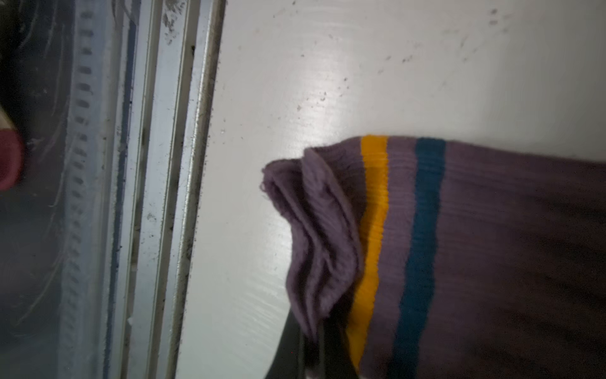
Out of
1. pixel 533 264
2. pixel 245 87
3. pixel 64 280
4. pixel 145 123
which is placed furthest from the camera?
pixel 64 280

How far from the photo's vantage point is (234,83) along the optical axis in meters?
0.11

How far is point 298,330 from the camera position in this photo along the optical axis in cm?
7.2

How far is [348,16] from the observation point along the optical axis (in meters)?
0.09

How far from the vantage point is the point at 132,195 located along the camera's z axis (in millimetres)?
145

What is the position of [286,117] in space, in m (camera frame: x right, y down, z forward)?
(-0.012, -0.031, 0.104)

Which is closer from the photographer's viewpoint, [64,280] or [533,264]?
[533,264]

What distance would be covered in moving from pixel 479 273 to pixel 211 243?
0.422ft

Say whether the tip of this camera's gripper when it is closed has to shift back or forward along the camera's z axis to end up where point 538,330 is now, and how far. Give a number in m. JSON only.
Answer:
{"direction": "back", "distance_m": 0.025}

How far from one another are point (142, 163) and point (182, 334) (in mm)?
109

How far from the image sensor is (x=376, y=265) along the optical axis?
3.32 inches

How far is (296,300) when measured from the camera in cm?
8.1

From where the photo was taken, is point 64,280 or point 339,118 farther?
point 64,280

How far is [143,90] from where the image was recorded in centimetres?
13.5

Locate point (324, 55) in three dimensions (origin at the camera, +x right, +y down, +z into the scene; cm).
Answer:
(0.6, -5.5, 9.5)

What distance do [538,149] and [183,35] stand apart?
172mm

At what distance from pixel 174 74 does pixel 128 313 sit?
0.16 m

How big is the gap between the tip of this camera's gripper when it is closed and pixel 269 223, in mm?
41

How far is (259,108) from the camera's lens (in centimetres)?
10.9

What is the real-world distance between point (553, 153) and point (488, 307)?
0.174ft

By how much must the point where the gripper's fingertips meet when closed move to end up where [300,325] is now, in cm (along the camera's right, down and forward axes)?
(-0.2, -0.4, -2.0)

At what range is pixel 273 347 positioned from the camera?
0.11 m

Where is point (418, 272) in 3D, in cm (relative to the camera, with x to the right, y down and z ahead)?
(4.0, 3.0, 7.9)

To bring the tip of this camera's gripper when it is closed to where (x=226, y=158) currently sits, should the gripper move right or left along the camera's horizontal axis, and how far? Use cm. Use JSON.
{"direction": "left", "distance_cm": 4.6}

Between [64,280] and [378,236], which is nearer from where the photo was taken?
[378,236]

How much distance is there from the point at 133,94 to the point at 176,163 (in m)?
0.05

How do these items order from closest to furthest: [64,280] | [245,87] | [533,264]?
[533,264], [245,87], [64,280]
